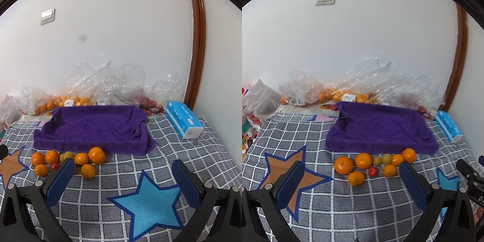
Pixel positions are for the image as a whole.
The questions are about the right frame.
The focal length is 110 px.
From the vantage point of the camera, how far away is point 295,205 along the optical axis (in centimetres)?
14.8

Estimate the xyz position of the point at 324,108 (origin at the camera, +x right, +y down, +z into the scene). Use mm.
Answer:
(-150, -49, 432)

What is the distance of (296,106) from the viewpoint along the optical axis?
425mm

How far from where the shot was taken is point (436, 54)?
47.0 cm

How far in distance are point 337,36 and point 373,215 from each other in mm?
619

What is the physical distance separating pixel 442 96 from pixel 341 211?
665 millimetres

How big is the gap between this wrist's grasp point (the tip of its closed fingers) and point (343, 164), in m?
0.12

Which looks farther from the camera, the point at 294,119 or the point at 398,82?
the point at 398,82

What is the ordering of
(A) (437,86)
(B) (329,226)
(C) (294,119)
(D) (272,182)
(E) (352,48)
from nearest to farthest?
(B) (329,226) → (D) (272,182) → (C) (294,119) → (E) (352,48) → (A) (437,86)

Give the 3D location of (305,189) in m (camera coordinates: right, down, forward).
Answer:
(-0.117, 0.141, 0.183)

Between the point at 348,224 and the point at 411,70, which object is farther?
the point at 411,70

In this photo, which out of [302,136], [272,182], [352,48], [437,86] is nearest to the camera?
[272,182]

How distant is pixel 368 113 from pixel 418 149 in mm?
227

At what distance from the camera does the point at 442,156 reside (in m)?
0.32

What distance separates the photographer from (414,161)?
30.0 centimetres

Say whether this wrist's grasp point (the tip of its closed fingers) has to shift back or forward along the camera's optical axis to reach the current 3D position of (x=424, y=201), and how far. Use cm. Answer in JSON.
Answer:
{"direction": "back", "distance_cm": 7.0}

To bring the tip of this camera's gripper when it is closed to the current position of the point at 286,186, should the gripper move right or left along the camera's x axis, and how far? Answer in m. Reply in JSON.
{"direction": "left", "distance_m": 0.043}

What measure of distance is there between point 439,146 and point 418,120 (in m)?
0.14

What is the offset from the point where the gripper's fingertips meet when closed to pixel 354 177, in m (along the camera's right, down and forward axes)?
(-0.002, 0.071, 0.086)

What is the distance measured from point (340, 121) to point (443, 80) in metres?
0.69

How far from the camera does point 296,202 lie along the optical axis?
6.07 inches

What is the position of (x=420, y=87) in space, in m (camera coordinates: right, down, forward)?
(0.240, -0.138, 0.415)

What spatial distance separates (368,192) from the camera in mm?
207

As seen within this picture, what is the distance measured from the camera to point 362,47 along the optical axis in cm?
44.6

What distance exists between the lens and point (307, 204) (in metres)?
0.16

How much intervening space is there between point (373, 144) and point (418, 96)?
318mm
